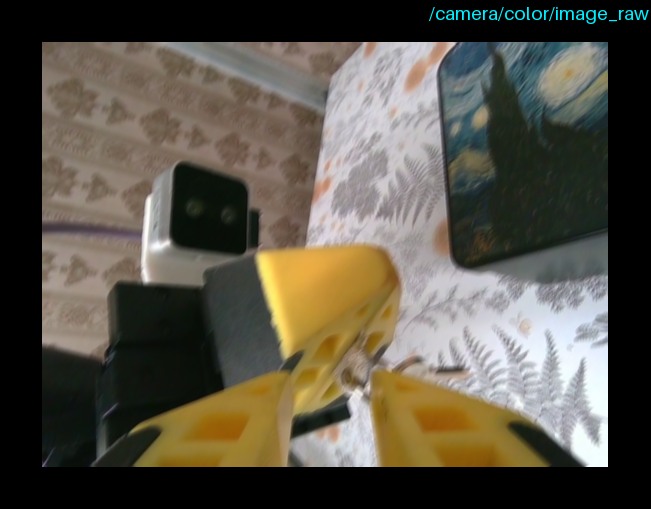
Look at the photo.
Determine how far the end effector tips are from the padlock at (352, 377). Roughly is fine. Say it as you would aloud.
Twenty-one millimetres
